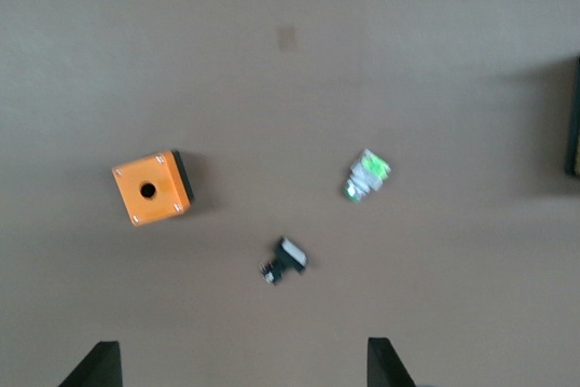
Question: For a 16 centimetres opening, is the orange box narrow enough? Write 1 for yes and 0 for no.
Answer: 1

